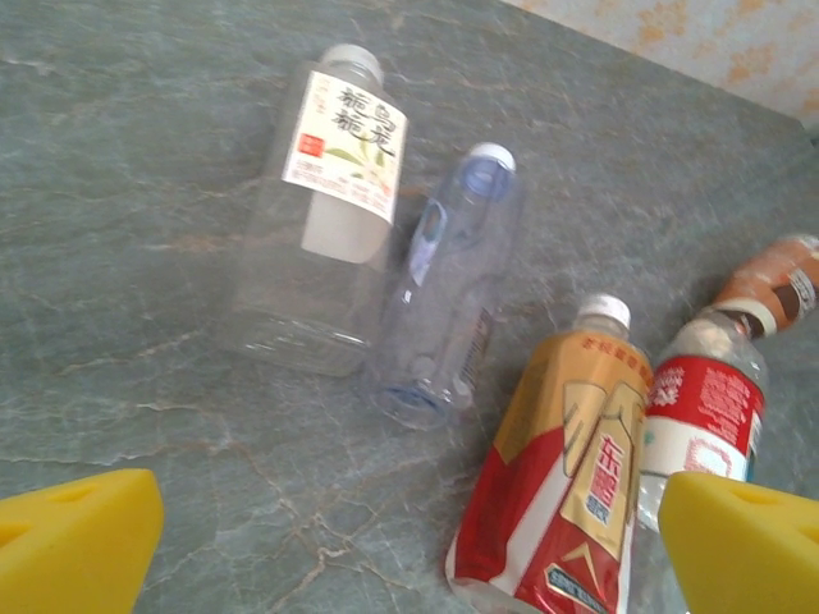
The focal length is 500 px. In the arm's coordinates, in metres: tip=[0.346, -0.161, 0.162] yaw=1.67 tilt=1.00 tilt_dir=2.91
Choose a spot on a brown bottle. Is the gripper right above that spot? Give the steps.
Brown bottle: pixel (772, 291)
Spot straight below the gripper: (260, 532)
Error right in the image ≈ 0.340 m
Error up in the image ≈ 0.164 m
Image right, in the arm's axes = (cos(yaw), sin(yaw)) = (cos(1.67), sin(1.67)) = (-0.099, 0.995)
Image up, in the arm's axes = (-sin(yaw), cos(yaw)) = (-0.995, -0.099)
Move = error right · image right + error up · image up = 0.340 · (-0.099, 0.995) + 0.164 · (-0.995, -0.099) = (-0.197, 0.322) m
Target = tip + move = (0.346, -0.161) + (-0.197, 0.322) = (0.149, 0.161) m
Distance to move = √((-0.197)² + 0.322²) = 0.377 m
Lined up (within 0.02 m)? 0.377 ≥ 0.02, so no
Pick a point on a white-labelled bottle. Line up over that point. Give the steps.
White-labelled bottle: pixel (305, 307)
Spot straight below the gripper: (260, 532)
Error right in the image ≈ -0.001 m
Error up in the image ≈ 0.085 m
Image right, in the arm's axes = (cos(yaw), sin(yaw)) = (cos(1.67), sin(1.67)) = (-0.099, 0.995)
Image up, in the arm's axes = (-sin(yaw), cos(yaw)) = (-0.995, -0.099)
Move = error right · image right + error up · image up = -0.001 · (-0.099, 0.995) + 0.085 · (-0.995, -0.099) = (-0.084, -0.009) m
Target = tip + move = (0.346, -0.161) + (-0.084, -0.009) = (0.262, -0.170) m
Distance to move = √((-0.084)² + (-0.009)²) = 0.084 m
Lined up before the move (within 0.02 m)? 0.084 ≥ 0.02, so no
